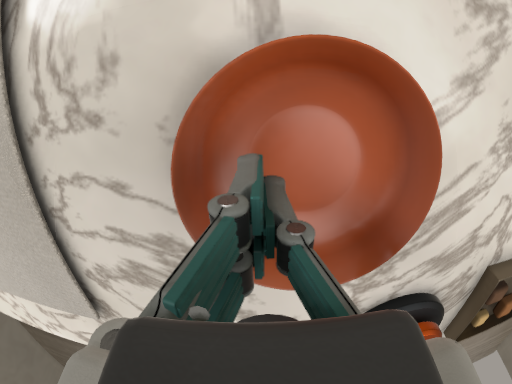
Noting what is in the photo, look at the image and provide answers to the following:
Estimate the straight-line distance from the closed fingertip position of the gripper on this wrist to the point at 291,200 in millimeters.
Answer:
82

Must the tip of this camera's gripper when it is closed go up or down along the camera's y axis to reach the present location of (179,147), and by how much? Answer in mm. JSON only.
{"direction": "up", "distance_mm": 32}

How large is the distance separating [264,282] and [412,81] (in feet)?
0.568

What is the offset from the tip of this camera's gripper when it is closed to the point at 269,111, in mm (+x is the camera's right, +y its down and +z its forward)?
(6, -63, 42)

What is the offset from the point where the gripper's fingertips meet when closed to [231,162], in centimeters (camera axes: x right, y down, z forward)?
(-2.2, -2.8, 5.7)

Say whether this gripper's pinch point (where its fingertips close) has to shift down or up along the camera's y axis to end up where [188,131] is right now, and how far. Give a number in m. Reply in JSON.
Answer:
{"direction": "up", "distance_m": 0.041}

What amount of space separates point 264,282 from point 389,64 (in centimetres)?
17.3

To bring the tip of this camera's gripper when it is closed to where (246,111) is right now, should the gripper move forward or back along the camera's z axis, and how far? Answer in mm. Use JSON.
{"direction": "forward", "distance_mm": 38}

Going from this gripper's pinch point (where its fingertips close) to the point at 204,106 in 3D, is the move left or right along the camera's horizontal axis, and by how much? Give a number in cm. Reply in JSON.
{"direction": "left", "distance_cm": 3.3}

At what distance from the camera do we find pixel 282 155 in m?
0.192

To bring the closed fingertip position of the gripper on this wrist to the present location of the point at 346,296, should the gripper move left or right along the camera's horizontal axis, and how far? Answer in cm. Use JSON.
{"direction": "right", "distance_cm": 2.4}

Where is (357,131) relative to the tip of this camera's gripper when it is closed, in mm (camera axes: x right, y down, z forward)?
(74, -52, 48)

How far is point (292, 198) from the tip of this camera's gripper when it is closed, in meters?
0.081

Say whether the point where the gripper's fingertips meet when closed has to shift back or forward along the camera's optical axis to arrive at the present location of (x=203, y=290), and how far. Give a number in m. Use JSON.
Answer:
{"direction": "back", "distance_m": 0.068}

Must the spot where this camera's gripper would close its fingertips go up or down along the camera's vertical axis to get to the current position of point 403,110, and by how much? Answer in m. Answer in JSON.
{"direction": "up", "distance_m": 0.061}

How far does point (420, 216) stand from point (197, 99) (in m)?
0.171

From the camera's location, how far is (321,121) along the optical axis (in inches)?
7.06

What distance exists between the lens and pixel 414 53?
0.156 metres

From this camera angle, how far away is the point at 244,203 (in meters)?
0.089

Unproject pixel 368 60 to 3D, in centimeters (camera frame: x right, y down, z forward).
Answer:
(6.4, -7.5, 12.4)
